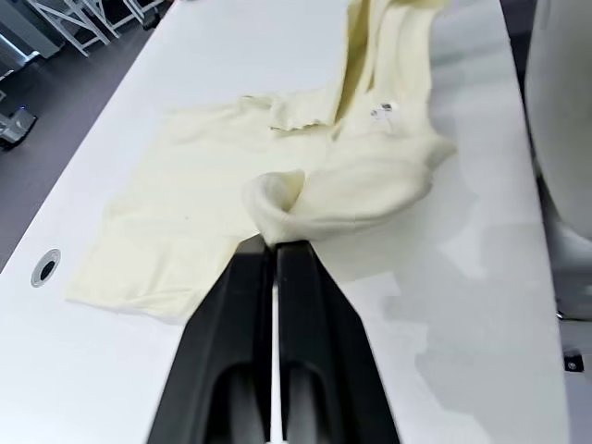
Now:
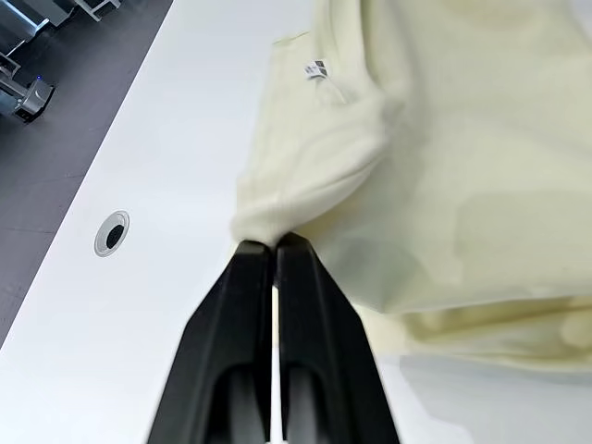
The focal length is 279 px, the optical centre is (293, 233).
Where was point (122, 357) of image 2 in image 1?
[35, 373]
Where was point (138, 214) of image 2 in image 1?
[70, 251]
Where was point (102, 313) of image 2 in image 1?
[26, 336]
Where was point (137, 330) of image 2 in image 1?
[49, 350]
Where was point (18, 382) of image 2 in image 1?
out of view
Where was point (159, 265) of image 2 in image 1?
[76, 295]
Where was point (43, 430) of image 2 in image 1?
out of view
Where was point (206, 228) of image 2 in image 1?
[116, 266]
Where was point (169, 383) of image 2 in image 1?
on the gripper
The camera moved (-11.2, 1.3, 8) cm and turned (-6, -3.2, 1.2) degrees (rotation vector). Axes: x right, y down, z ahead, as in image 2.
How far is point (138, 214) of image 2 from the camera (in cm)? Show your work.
Match in image 1: (70, 251)
Lens distortion: small
Corrected for the turn = (70, 251) rotated by (6, 3.2, -1.2) degrees = (95, 226)
Parallax in x = 95 - 138 = -43 px
Pixels from centre = 95 - 293 = -198 px
Depth = (focal length · move right - pixels from centre · move ahead) / parallax = (279 · (-11.2) - (-198) · 8) / (-43) = (-3124.8 - (-1584)) / (-43) = -1540.8 / (-43) = 35.8 cm
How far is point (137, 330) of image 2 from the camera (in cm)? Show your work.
Match in image 1: (49, 350)
Lens distortion: small
Corrected for the turn = (49, 350) rotated by (6, 3.2, -1.2) degrees = (85, 317)
Parallax in x = 85 - 137 = -52 px
Pixels from centre = 85 - 293 = -208 px
Depth = (focal length · move right - pixels from centre · move ahead) / parallax = (279 · (-11.2) - (-208) · 8) / (-52) = (-3124.8 - (-1664)) / (-52) = -1460.8 / (-52) = 28.1 cm
